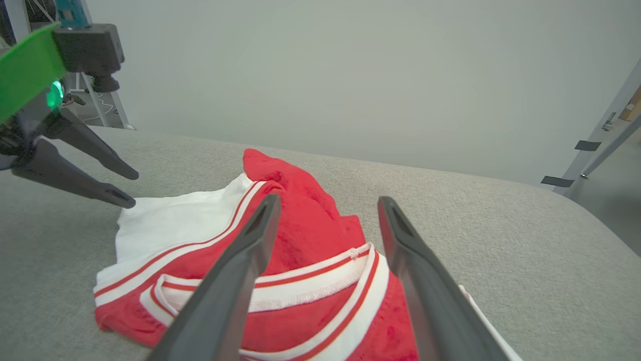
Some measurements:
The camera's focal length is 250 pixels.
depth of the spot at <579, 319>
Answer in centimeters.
19.1 centimeters
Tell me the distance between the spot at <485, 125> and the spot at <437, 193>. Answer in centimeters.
29.5 centimeters
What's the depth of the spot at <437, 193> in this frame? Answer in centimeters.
33.1 centimeters
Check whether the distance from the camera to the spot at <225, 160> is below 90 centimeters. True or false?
true
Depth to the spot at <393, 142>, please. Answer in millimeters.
580 millimeters
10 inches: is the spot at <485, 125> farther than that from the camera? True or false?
true
